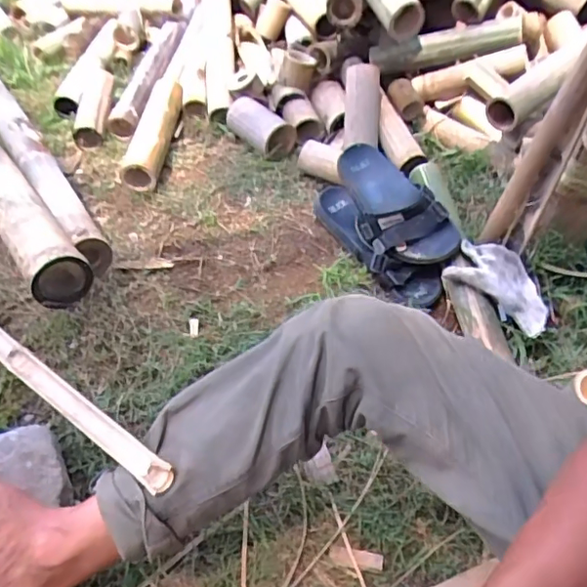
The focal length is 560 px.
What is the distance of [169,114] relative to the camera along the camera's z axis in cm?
118.3

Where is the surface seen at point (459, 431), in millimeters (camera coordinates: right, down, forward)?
(144, 119, 481)

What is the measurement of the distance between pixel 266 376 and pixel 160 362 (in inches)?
12.26

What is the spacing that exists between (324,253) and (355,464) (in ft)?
1.17

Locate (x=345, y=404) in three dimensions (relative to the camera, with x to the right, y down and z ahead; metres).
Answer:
(0.050, 0.108, 0.538)

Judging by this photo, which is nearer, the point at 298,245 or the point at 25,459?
the point at 25,459

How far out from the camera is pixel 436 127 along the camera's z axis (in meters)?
1.12

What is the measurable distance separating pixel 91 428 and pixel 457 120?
89.4 cm

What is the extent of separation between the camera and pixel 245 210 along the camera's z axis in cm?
102.5

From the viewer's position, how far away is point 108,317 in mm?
867

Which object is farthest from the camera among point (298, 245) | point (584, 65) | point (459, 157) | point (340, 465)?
point (459, 157)

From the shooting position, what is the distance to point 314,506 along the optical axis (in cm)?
73.5

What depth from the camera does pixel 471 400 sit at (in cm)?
49.2

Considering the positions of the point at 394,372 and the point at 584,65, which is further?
the point at 584,65

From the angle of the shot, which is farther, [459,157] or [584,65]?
[459,157]

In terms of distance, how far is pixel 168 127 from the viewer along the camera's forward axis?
1163 mm

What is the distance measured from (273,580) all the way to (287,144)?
0.78 meters

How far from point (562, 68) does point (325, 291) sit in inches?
23.15

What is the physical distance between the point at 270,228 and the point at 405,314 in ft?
1.57

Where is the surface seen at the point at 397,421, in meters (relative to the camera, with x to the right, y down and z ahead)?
(0.094, 0.117, 0.507)

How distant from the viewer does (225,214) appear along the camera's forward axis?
40.09 inches

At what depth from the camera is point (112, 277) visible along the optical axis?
91.1cm

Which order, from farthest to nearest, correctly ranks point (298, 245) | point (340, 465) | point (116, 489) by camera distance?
1. point (298, 245)
2. point (340, 465)
3. point (116, 489)
